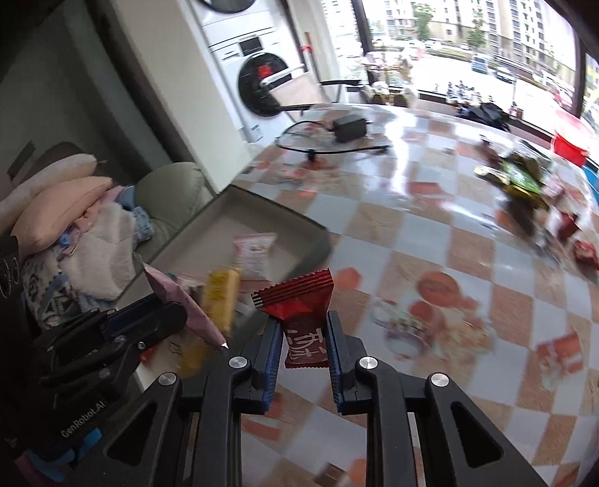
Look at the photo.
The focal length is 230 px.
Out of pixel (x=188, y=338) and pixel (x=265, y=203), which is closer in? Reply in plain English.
Should be pixel (x=188, y=338).
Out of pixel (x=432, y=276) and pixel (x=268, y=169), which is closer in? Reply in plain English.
Should be pixel (x=432, y=276).
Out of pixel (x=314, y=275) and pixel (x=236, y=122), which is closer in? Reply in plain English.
Should be pixel (x=314, y=275).
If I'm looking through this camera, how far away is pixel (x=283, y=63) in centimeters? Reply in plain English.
Somewhere near 128.3cm.
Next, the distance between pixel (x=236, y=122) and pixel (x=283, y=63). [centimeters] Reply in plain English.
Around 57.6cm, point to point.
